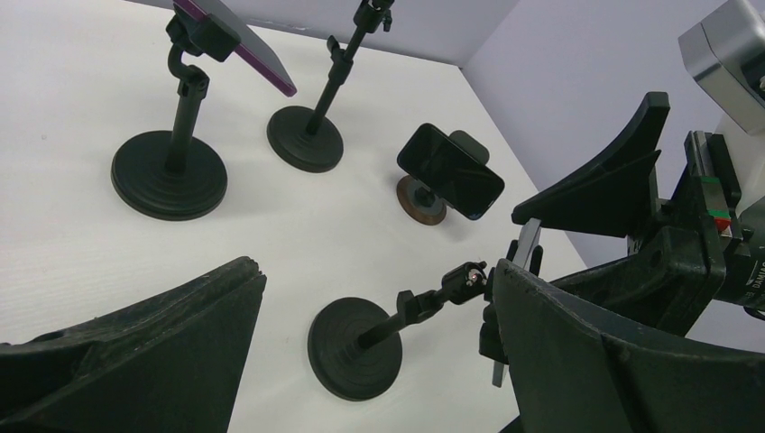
Versus the low stand at (304, 135), is the black phone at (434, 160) further right or further left in the image?
(a) left
(b) right
Answer:
(b) right
Sideways direction to move the gripper away from the black base plate at (357, 372)?
(a) right
(b) left
Answer:
(a) right
To get the black base plate at (357, 372) to the low stand at (304, 135), which way does it have to go in the frame: down or up?
(a) up
(b) down
Answer:
(a) up
In the image, should the black phone move up or down to reach the black base plate at (357, 372)?
(a) up
(b) down
Answer:
(b) down
